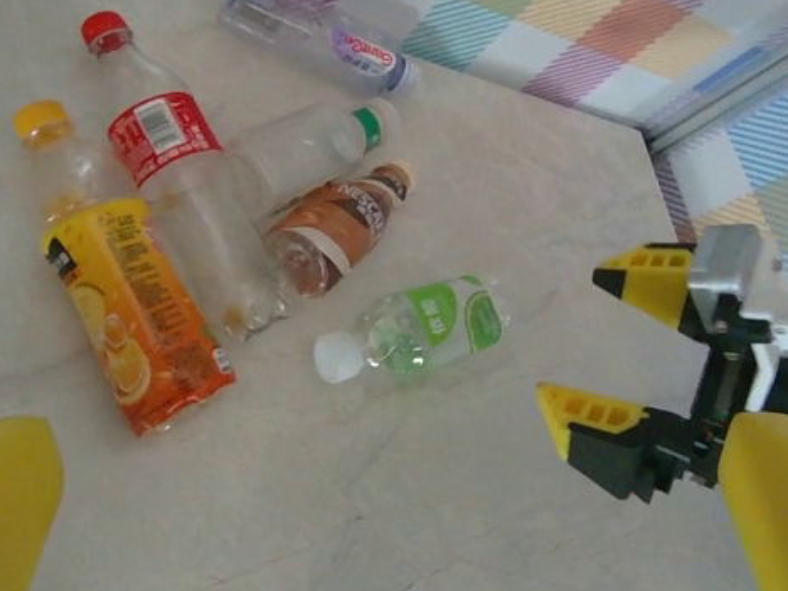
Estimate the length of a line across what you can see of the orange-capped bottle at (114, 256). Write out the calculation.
Real size ≈ 5.3 cm
Opposite edges: (63, 282), (153, 237)
Size in the image = sqrt((153 - 63)^2 + (282 - 237)^2) = 101 px
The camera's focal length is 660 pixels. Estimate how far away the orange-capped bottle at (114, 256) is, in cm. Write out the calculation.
Distance = focal length * real size / size in the image = 660 * 5.3 / 101 = 34.6 cm
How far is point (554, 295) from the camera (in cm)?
63.1
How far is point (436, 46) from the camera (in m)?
0.687
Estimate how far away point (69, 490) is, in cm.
34.9
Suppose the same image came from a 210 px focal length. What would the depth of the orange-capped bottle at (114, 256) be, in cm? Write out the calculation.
Distance = focal length * real size / size in the image = 210 * 5.3 / 101 = 11.0 cm
